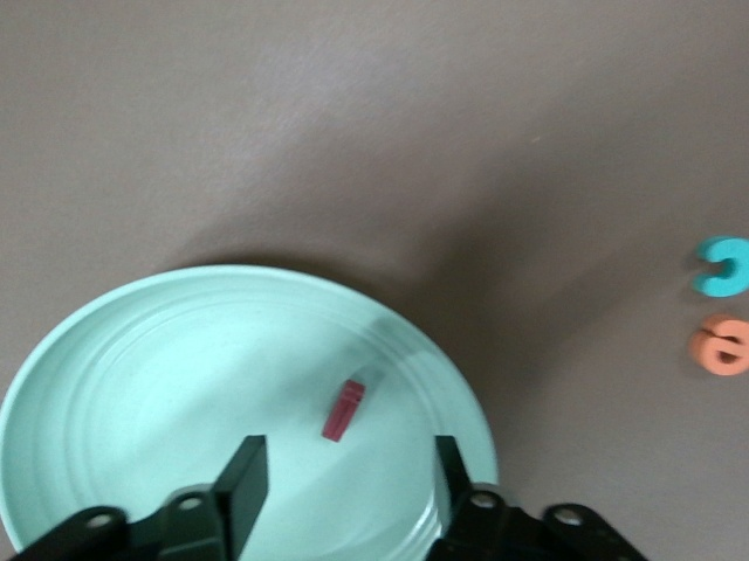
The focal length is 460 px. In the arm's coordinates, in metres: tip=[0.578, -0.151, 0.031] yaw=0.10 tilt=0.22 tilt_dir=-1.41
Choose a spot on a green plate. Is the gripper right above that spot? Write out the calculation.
Green plate: at (134, 402)
Where the gripper would land: (352, 417)
Offset right in the image ≈ -0.093 m
Offset up in the image ≈ 0.005 m
Image right, in the arm's axes = (cos(yaw), sin(yaw)) = (cos(0.10), sin(0.10)) = (0.995, 0.100)
Image up, in the arm's axes = (-sin(yaw), cos(yaw)) = (-0.100, 0.995)
Move = offset right × image right + offset up × image up = -0.093 × (0.995, 0.100) + 0.005 × (-0.100, 0.995) = (-0.093, -0.004) m
Goal = tip + move = (0.578, -0.151) + (-0.093, -0.004) = (0.485, -0.155) m
Distance to move = √((-0.093)² + (-0.004)²) = 0.093 m
Lined up (within 0.02 m)? 0.093 ≥ 0.02, so no
